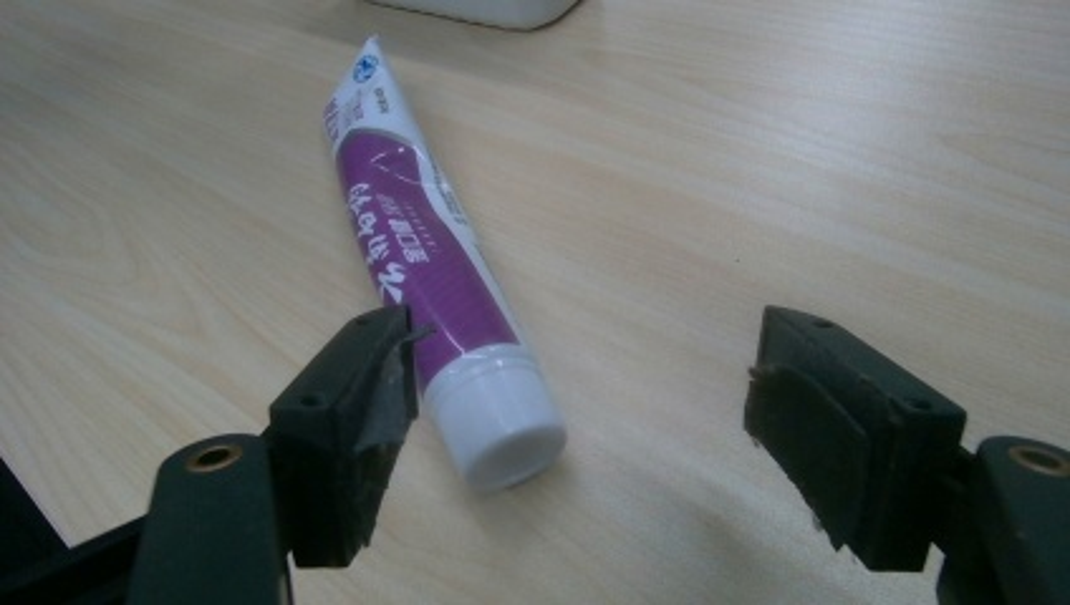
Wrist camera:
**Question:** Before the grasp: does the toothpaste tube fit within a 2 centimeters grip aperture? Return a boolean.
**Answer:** False

